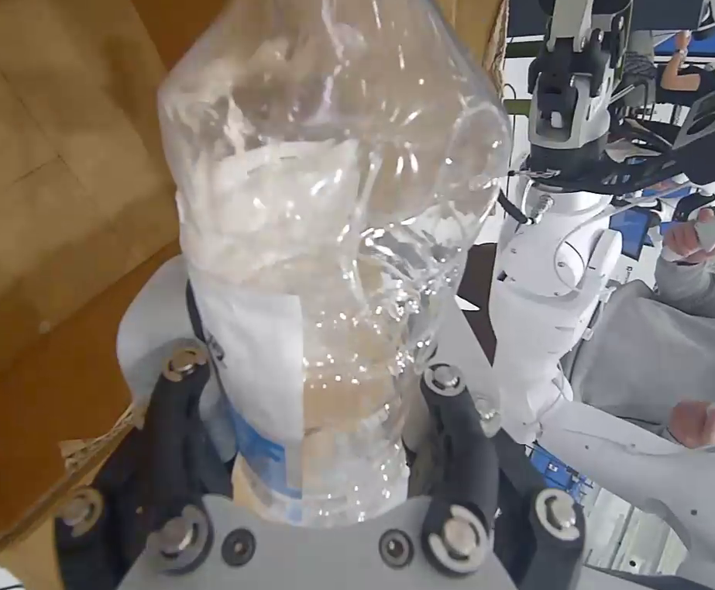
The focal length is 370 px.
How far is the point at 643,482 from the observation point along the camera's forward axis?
17.20 inches

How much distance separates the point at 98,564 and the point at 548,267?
39.5 cm

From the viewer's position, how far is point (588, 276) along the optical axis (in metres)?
0.378

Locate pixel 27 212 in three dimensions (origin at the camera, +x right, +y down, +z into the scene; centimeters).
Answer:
(-25.0, -6.3, 24.7)

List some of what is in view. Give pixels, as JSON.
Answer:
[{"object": "bottle", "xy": [334, 169]}]

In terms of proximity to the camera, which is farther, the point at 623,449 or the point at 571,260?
the point at 623,449

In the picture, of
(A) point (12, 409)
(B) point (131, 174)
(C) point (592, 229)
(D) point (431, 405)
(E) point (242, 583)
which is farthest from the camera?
(C) point (592, 229)

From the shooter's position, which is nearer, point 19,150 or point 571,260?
point 19,150

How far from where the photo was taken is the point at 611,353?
0.808 metres

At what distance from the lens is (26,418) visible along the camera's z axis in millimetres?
222

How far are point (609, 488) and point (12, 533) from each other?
0.594 meters

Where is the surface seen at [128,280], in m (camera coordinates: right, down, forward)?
(-0.208, -0.013, 0.315)

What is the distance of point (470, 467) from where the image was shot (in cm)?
7.6

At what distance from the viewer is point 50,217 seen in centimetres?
26.1

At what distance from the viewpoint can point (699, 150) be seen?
0.770 ft

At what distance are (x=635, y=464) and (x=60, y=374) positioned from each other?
1.949ft

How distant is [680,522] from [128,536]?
0.532 meters

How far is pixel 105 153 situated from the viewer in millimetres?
275
